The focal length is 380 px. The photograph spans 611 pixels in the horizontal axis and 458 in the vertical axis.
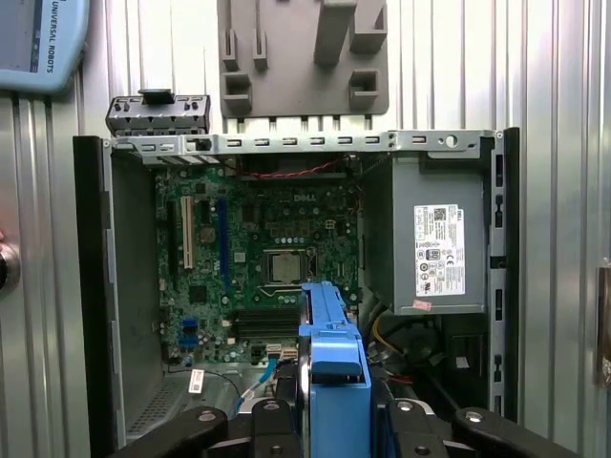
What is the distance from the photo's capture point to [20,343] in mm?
475

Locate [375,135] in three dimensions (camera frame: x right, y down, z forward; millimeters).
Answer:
(56, -78, 300)

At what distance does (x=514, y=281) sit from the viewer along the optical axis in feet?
1.02

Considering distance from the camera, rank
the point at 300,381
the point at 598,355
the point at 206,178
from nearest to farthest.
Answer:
the point at 300,381 < the point at 206,178 < the point at 598,355

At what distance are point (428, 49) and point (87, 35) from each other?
0.42 m

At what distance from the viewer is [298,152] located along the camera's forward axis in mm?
300

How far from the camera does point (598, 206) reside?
0.48 m

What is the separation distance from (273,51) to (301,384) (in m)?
0.42

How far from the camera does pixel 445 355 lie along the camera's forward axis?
0.46 metres

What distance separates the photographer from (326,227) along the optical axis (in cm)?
44.8

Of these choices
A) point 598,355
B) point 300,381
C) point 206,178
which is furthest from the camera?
point 598,355

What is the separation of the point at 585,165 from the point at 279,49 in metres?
0.41

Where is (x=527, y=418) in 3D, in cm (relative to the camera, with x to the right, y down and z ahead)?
(29.3, 24.4, 49.3)

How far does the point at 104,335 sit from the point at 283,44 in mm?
374

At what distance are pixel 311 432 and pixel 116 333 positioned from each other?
0.24 meters

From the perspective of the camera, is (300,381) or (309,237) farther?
(309,237)

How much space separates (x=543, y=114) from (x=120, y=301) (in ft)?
1.73

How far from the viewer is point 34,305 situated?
18.62 inches

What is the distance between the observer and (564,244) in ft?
1.58

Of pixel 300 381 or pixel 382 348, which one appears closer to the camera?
pixel 300 381

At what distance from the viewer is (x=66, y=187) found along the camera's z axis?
467mm

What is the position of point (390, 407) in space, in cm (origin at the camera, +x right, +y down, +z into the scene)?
(2.5, 5.1, 11.0)

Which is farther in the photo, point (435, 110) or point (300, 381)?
point (435, 110)
